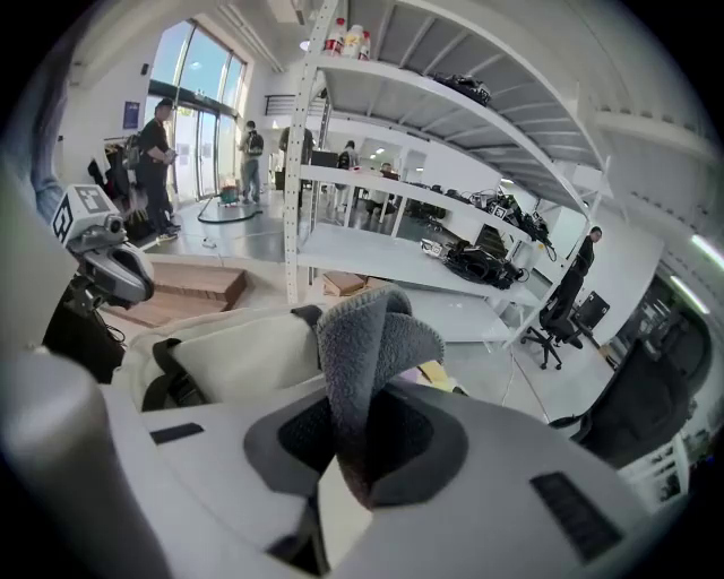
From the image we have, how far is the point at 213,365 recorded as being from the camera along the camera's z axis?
14.0 cm

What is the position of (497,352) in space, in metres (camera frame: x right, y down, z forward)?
(1.309, 0.567, 1.343)

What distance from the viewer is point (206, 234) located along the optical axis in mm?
1572

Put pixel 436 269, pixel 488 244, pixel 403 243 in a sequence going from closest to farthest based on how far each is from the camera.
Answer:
1. pixel 436 269
2. pixel 403 243
3. pixel 488 244

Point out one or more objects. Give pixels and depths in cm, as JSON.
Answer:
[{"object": "cloth", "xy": [369, 338], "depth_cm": 7.6}]

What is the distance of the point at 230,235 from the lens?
164.5cm

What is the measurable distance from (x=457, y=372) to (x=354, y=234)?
4.093ft

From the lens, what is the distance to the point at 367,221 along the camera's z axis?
3.29 meters

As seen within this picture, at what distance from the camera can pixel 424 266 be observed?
954mm

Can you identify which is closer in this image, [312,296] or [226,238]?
[312,296]

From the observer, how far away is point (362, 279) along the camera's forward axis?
4.330ft

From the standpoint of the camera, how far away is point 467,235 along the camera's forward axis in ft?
11.01

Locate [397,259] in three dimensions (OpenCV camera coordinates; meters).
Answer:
(0.203, -0.190, 0.930)

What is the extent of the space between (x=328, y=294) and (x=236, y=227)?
5.616ft

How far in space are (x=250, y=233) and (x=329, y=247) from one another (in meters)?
1.55

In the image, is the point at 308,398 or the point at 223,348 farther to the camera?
the point at 223,348

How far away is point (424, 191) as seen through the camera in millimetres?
600

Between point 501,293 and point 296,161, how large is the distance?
1.34 meters
